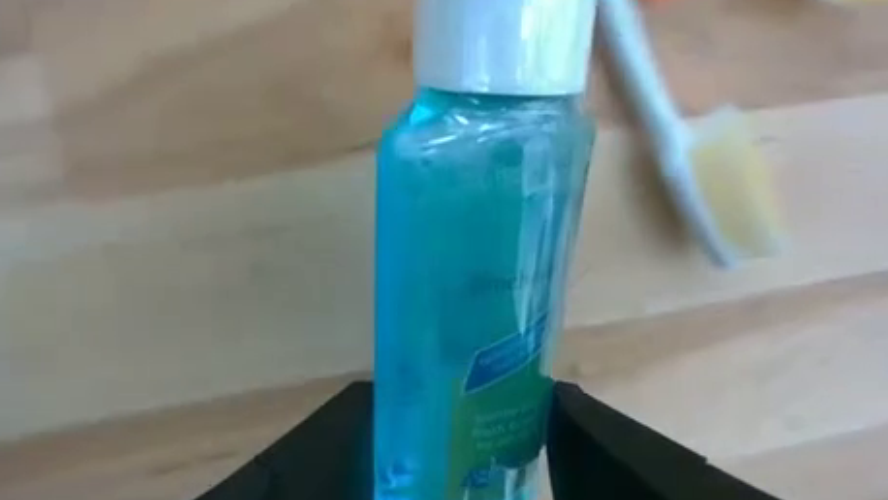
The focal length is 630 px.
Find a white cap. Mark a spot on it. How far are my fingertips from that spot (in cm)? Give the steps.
Where the fingertips would meet: pixel (461, 408), depth ≈ 11.0 cm
White cap: pixel (507, 18), depth ≈ 7.6 cm
Ahead = object depth − fingertip depth = 7.6 − 11.0 = -3.4 cm
Right of the fingertips ≈ 0.3 cm
Down from the fingertips ≈ -5.3 cm
Straight-line distance = √(ahead² + right² + down²) = √((-3.4)² + 0.3² + (-5.3)²) = 6.3 cm
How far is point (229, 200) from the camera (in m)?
0.12
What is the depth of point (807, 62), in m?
0.14
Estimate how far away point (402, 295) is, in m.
0.09
